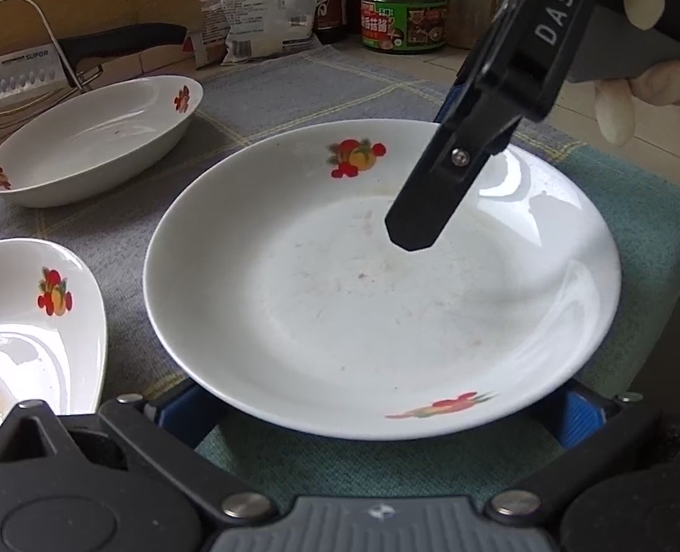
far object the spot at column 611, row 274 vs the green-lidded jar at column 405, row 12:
the green-lidded jar at column 405, row 12
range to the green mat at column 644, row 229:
203mm
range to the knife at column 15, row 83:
307mm
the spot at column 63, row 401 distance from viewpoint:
143mm
